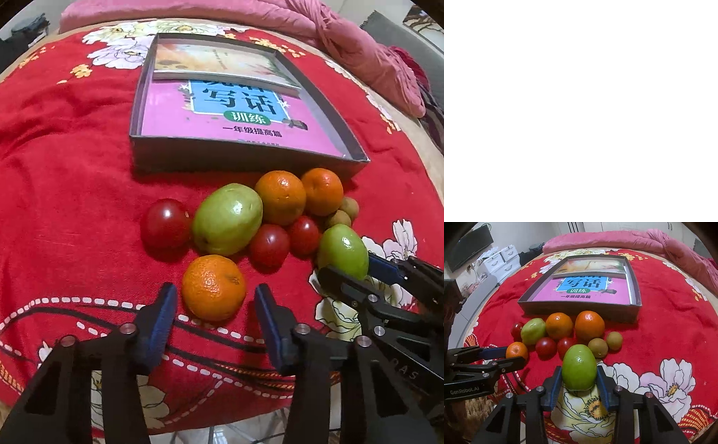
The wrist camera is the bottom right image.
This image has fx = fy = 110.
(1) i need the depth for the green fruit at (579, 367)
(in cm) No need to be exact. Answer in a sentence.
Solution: In camera coordinates, the green fruit at (579, 367) has a depth of 10 centimeters.
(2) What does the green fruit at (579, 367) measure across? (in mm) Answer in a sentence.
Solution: For the green fruit at (579, 367), the width is 37 millimeters.
